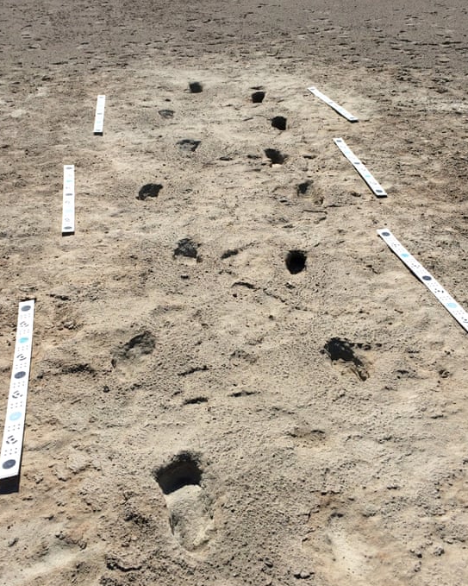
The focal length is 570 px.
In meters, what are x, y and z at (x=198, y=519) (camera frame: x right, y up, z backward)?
(-0.15, -0.98, -2.47)

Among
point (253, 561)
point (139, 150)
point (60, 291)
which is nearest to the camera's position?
point (253, 561)

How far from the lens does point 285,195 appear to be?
4601mm

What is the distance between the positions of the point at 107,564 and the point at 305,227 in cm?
272

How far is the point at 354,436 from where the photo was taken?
108 inches

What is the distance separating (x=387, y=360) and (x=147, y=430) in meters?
1.37

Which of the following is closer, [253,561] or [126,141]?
[253,561]

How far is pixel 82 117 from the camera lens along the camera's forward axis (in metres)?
5.78

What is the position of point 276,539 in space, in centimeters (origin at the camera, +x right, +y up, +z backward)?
(17, -102, -235)

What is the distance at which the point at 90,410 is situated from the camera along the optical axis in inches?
113

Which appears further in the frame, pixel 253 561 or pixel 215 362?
pixel 215 362

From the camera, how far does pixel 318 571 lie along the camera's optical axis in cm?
225

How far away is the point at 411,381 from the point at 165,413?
1320mm

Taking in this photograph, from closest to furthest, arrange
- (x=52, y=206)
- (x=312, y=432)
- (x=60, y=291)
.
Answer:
(x=312, y=432), (x=60, y=291), (x=52, y=206)

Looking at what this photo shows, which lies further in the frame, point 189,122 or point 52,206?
point 189,122

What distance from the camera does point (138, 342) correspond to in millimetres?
3268

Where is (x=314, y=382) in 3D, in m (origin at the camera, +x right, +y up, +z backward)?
(0.43, -0.48, -3.04)

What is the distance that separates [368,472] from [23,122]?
477 cm

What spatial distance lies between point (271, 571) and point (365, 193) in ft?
10.4

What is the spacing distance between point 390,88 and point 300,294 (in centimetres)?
389

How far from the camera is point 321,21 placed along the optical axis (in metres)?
8.62

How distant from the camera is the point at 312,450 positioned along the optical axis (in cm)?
269

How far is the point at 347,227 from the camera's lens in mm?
4242
